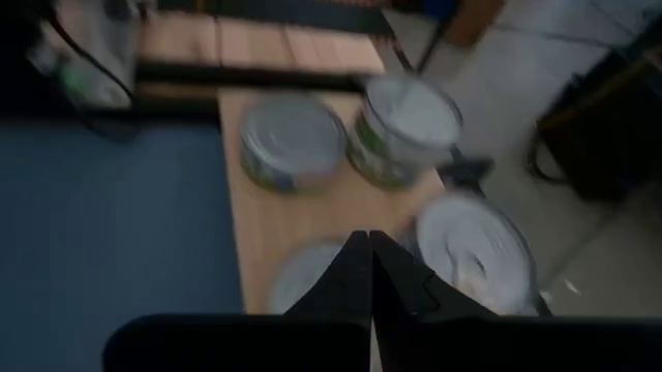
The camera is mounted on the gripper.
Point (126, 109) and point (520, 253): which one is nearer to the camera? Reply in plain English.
Looking at point (126, 109) and point (520, 253), what sits nearer the lens is point (520, 253).

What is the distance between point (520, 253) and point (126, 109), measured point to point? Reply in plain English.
In the real scene, point (520, 253) and point (126, 109) are separated by 34.6 cm, point to point.

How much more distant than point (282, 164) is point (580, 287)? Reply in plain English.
Point (580, 287) is more remote from the camera than point (282, 164) by 119.1 cm.

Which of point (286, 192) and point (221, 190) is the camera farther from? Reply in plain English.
Of point (286, 192) and point (221, 190), the one farther from the camera is point (221, 190).

